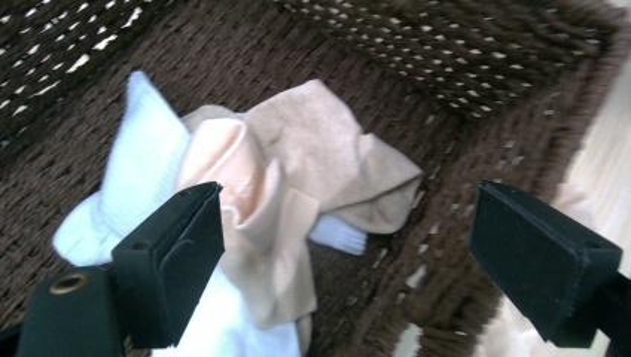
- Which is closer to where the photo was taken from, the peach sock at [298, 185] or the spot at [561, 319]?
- The spot at [561, 319], by the look of it.
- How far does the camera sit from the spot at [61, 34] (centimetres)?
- 19.6 cm, roughly.
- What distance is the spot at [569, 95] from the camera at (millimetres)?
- The spot at [569, 95] sits about 140 mm away.
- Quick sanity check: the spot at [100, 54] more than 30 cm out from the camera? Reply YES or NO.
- NO
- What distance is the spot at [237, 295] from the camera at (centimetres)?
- It's roughly 18.6 cm from the lens.
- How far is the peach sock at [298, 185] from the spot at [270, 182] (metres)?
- roughly 0.048 m
